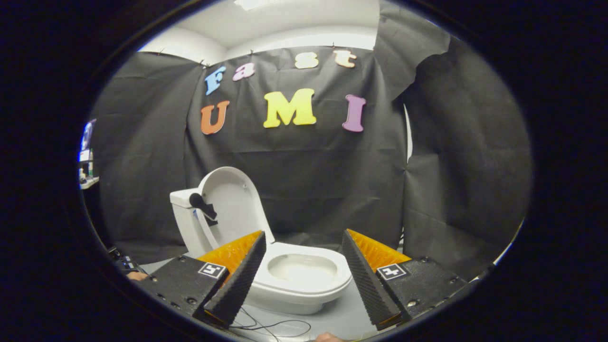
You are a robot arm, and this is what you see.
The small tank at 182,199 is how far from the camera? about 13.1 inches
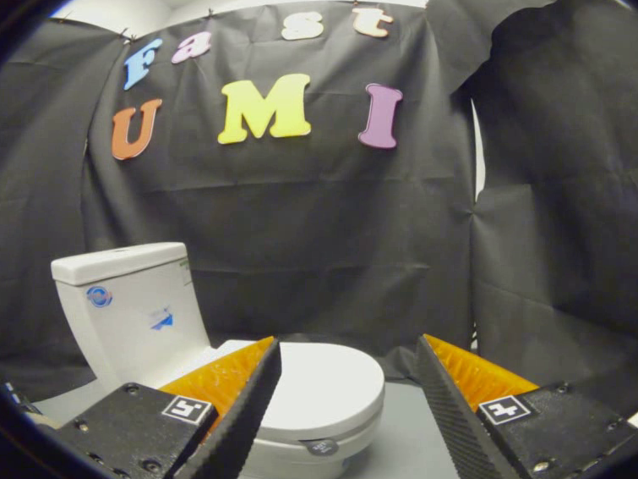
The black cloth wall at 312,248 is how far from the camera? about 44.6 inches
